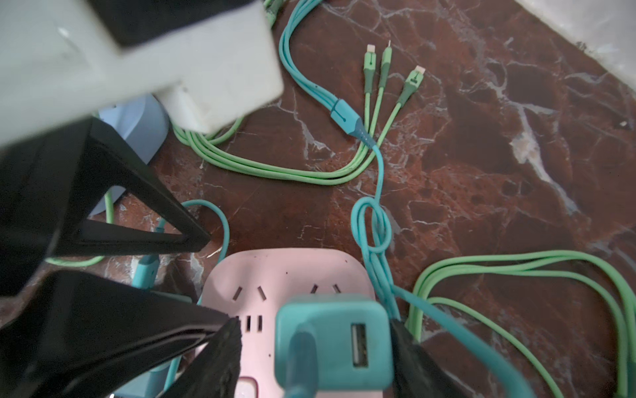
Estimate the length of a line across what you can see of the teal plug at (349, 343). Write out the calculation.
Physical span ≈ 3.9 cm
Edge pixels: (275, 349), (390, 340)
Span in the image = √((390 - 275)² + (349 - 340)²) = 115 px
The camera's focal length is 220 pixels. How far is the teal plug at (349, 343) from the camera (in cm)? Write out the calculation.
Depth = focal length × physical span / span in the image = 220 × 3.9 / 115 = 7.5 cm
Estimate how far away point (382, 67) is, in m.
0.180
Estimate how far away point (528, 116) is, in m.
0.176
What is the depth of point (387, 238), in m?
0.137
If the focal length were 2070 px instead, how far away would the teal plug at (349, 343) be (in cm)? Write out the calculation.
Depth = focal length × physical span / span in the image = 2070 × 3.9 / 115 = 70.2 cm
